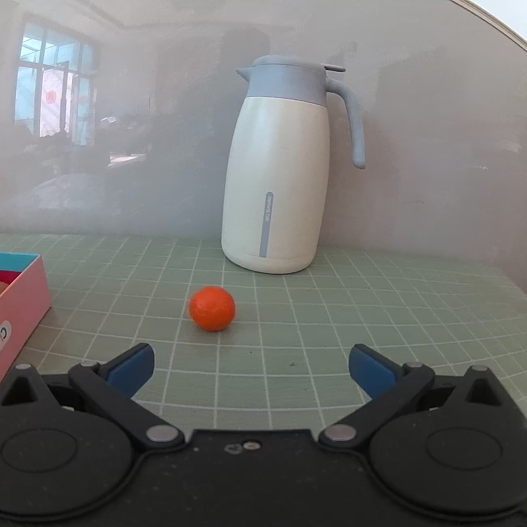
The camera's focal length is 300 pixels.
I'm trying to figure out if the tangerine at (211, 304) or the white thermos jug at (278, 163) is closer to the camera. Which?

the tangerine

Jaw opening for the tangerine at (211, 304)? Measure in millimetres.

38 millimetres

